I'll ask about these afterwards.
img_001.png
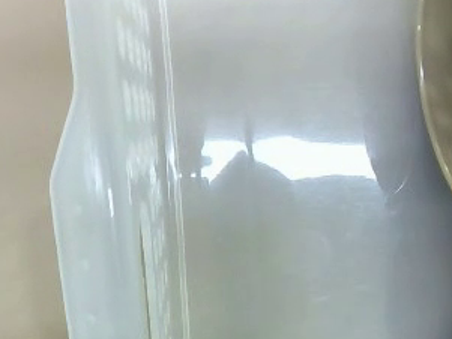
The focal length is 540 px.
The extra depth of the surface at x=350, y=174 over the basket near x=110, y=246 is 8.4 centimeters.
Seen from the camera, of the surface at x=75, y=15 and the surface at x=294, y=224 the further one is the surface at x=294, y=224.
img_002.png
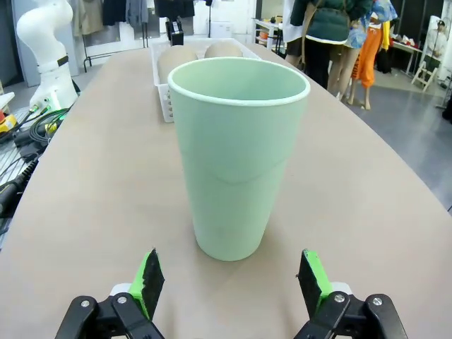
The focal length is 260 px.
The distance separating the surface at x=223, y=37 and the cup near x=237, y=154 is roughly 394.6 centimeters.
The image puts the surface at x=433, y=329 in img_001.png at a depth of 18.0 centimeters.
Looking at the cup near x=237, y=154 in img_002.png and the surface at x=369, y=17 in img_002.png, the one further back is the surface at x=369, y=17 in img_002.png.
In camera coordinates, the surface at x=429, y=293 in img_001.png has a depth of 17.8 centimeters.
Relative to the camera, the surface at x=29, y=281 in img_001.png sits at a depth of 17.7 centimeters.
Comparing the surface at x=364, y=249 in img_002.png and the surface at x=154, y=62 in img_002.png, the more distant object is the surface at x=154, y=62 in img_002.png.
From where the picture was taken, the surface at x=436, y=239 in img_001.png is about 17.6 centimeters away.
